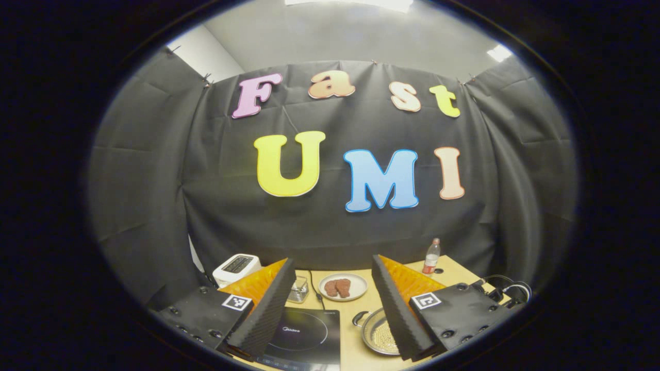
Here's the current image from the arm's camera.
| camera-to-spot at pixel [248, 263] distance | 21.6 inches |
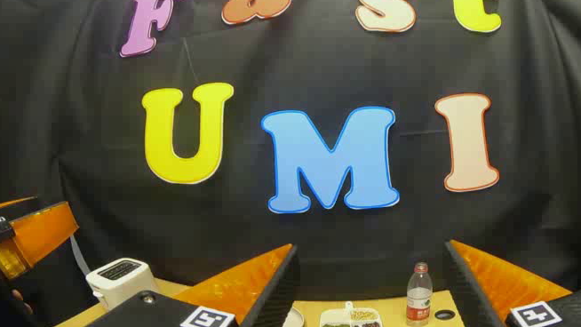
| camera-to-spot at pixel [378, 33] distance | 26.8 inches |
